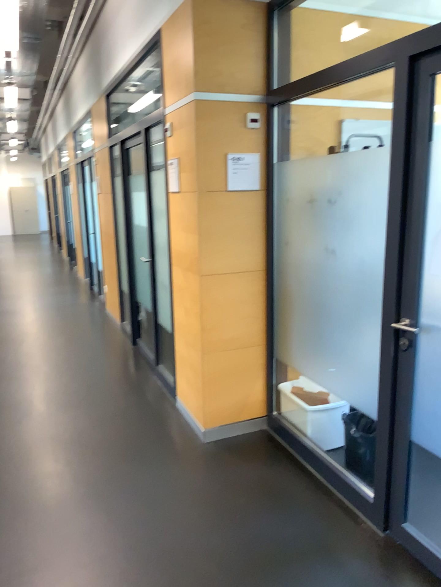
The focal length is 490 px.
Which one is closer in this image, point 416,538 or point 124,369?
point 416,538

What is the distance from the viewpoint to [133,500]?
2.55m

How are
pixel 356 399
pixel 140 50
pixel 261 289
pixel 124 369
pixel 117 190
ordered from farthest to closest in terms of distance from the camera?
pixel 117 190
pixel 124 369
pixel 140 50
pixel 261 289
pixel 356 399

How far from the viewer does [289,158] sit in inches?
120

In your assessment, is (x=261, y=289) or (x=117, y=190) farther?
(x=117, y=190)

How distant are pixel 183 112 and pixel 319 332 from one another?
4.71 feet

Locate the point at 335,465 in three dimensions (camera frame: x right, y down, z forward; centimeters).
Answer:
(61, 94, 256)

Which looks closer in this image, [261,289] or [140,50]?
[261,289]

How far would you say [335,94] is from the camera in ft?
10.1

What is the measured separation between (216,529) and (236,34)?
2624 millimetres

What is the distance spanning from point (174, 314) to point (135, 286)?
1.70m

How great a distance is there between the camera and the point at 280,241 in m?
3.14

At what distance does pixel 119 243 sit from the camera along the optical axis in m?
4.86

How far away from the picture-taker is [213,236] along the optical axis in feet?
9.61

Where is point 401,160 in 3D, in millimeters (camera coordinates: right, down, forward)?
(716, -498, 1918)

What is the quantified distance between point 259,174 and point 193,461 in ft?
5.83

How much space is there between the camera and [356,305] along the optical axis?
2.27m

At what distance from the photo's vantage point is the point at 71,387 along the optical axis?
403cm

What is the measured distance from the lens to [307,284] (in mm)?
2662

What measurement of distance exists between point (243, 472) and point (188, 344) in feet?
2.72

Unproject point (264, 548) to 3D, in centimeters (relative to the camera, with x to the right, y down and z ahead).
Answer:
(20, 118, 220)

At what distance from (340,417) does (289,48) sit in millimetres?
2221

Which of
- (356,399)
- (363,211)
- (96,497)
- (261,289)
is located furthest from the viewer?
(261,289)
